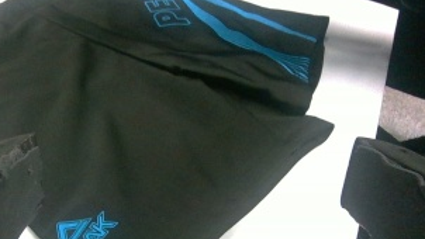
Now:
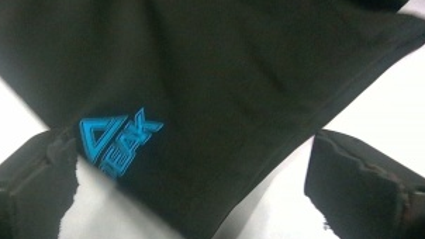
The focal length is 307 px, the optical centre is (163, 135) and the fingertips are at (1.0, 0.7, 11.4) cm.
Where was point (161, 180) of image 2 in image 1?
out of view
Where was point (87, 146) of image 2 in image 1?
out of view
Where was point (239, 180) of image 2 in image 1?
out of view
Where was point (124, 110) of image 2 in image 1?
[89, 213]
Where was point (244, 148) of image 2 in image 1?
[181, 235]
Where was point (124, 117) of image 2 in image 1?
[89, 218]
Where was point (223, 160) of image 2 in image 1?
out of view
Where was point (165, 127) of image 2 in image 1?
[119, 224]
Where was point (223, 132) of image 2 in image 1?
[165, 224]
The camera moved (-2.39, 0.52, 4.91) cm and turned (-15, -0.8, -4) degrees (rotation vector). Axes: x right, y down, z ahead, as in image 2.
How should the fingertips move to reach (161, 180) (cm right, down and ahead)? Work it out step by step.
In image 1: out of view, so can't triangulate
Depth ≈ 11.4 cm
Right of the camera = (x - centre x) * depth / focal length = (161 - 163) * 11.4 / 307 = -0.1 cm
Down from the camera = (y - centre y) * depth / focal length = (180 - 135) * 11.4 / 307 = 1.7 cm
Offset = (right, down, depth) - fingertips = (-0.1, 1.7, 11.4) - (1.0, 0.7, 11.4) = (-1.1, 1.0, 0.0) cm
Between the fingers? yes
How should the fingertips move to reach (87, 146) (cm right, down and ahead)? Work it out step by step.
In image 1: out of view, so can't triangulate
Depth ≈ 12.2 cm
Right of the camera = (x - centre x) * depth / focal length = (87 - 163) * 12.2 / 307 = -3.0 cm
Down from the camera = (y - centre y) * depth / focal length = (146 - 135) * 12.2 / 307 = 0.4 cm
Offset = (right, down, depth) - fingertips = (-3.0, 0.4, 12.2) - (1.0, 0.7, 11.4) = (-4.0, -0.3, 0.8) cm
Between the fingers? maybe
